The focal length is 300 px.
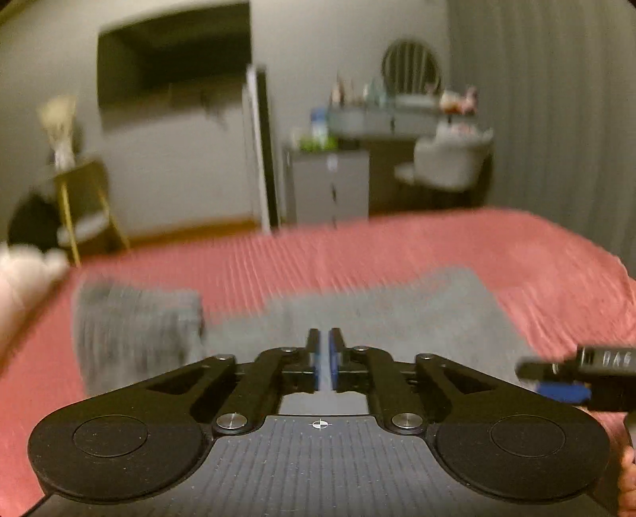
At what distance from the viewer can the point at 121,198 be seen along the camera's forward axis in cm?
165.8

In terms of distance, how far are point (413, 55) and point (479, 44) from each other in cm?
46.6

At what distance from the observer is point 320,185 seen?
1.506 meters

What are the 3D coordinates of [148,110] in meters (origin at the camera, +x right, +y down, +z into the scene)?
(-1.101, -0.968, 1.473)

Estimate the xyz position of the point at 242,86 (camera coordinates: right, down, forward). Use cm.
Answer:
(-49.7, -109.4, 155.9)

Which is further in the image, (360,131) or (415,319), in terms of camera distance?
(360,131)

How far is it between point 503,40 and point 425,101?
681 millimetres

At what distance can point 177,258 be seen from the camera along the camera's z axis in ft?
1.810

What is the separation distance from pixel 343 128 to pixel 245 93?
664 mm

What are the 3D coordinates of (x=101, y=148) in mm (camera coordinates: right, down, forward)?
(-1470, -767, 1474)

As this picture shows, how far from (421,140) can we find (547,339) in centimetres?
129.6

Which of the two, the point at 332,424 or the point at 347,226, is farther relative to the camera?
the point at 347,226

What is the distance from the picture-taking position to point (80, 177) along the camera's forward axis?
1.455 metres

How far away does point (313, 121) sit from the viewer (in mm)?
1659

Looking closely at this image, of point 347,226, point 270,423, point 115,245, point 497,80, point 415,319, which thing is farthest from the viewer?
point 115,245

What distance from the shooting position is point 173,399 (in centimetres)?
6.4

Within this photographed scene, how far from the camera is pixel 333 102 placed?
1.605 m

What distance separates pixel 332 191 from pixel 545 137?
119.2cm

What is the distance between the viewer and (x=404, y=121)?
56.31 inches

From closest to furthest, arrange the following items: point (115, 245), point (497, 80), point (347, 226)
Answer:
point (347, 226)
point (497, 80)
point (115, 245)

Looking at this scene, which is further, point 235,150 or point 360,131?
point 235,150

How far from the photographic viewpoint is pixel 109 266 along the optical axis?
0.535 m

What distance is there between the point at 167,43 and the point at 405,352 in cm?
198.1
